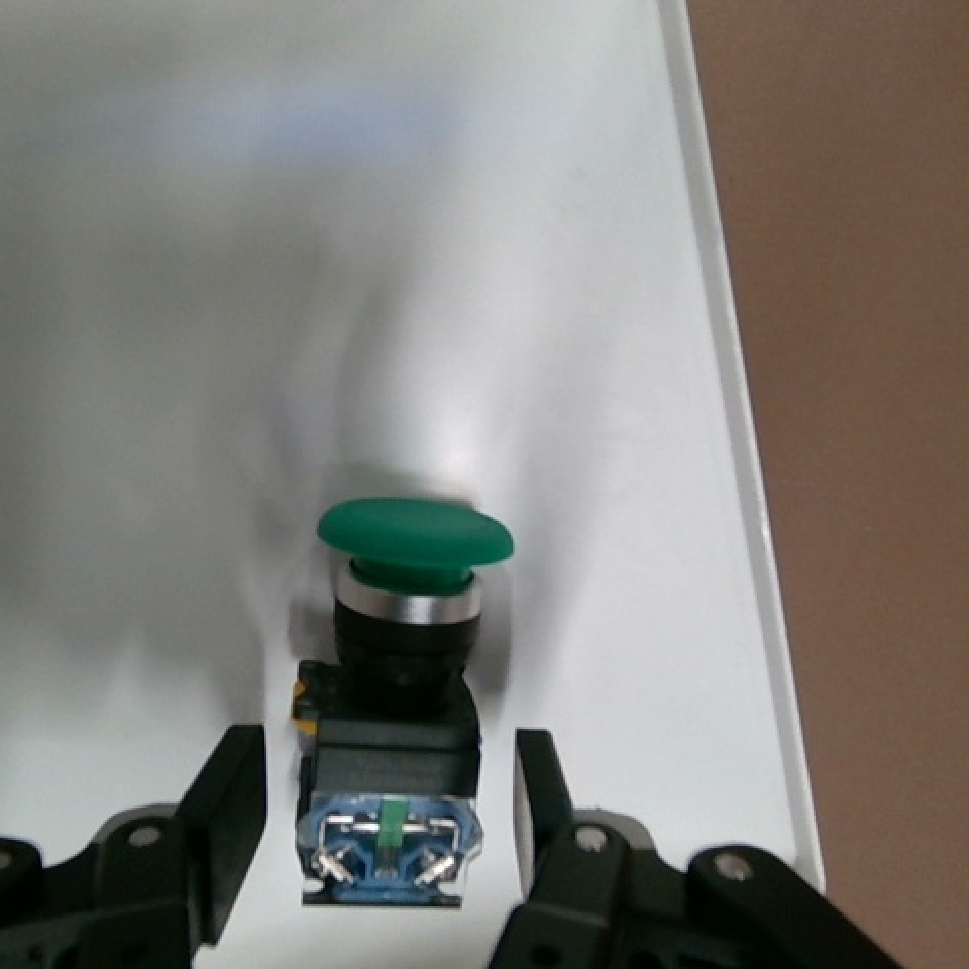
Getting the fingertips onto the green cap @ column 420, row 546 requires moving 0.6 centimeters to the right, 4.9 centimeters up and 0.2 centimeters back.
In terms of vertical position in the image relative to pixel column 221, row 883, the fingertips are further up.
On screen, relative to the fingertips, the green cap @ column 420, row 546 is higher.
